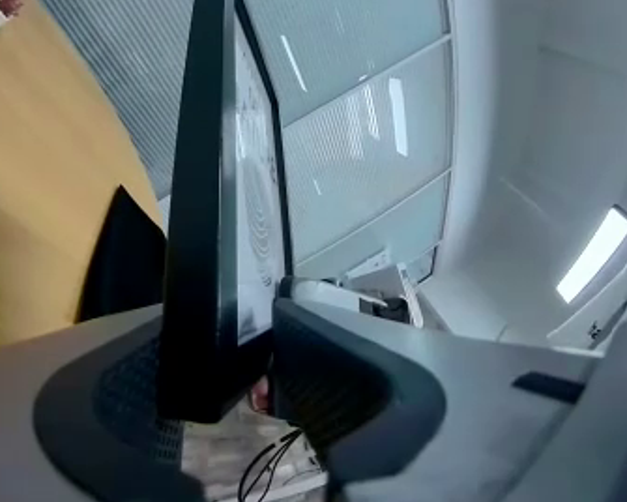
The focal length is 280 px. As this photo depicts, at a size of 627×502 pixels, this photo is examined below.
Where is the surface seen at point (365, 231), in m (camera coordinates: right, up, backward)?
(0.414, 0.147, -2.315)

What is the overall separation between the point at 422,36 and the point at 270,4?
0.901m

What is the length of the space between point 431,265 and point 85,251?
12.253 feet

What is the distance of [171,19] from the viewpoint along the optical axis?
2.317 ft

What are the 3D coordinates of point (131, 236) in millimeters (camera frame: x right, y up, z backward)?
(-328, 10, -456)

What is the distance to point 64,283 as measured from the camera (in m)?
0.269

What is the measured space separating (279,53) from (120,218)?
1.003 metres

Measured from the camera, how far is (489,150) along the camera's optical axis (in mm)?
2392

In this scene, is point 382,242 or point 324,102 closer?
point 324,102

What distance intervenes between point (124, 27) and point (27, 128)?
0.774 m

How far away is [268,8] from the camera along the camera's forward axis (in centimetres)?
84.4

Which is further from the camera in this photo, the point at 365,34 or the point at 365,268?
the point at 365,268

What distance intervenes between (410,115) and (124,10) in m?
1.644

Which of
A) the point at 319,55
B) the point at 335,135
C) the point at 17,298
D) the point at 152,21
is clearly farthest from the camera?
the point at 335,135

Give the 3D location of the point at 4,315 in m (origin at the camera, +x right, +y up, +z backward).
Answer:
(-0.273, -0.086, -0.174)

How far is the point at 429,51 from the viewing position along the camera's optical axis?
1.359 metres

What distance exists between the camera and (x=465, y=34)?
1.386 meters

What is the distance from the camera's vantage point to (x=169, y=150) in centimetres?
110.5

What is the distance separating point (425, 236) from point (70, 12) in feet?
10.380

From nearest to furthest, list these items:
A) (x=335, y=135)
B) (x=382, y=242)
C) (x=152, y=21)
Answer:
(x=152, y=21)
(x=335, y=135)
(x=382, y=242)

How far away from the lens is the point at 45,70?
1.040 ft

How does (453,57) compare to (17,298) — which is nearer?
(17,298)

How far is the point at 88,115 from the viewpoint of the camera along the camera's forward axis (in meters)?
0.451
